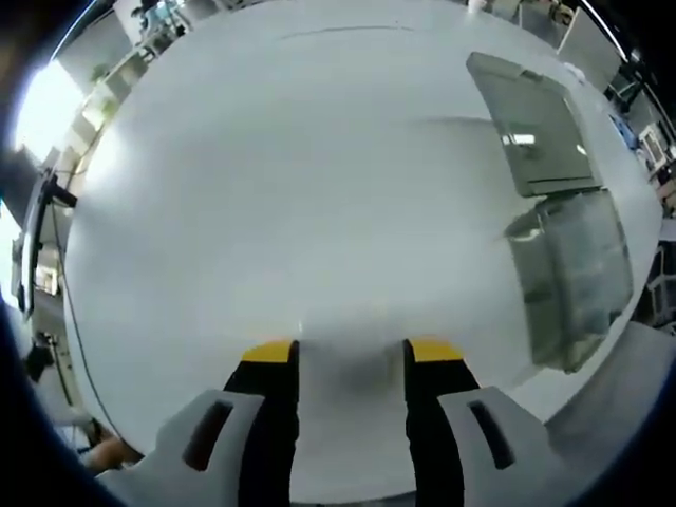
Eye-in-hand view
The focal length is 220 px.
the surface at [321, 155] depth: 16.2 centimeters
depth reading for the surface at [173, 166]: 17.0 centimeters
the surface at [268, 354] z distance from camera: 8.8 centimeters
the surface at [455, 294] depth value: 13.1 centimeters
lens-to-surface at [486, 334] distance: 12.2 centimeters
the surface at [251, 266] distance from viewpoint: 14.0 centimeters
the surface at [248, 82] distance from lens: 20.2 centimeters
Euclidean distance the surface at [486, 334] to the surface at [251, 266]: 16.5 centimeters
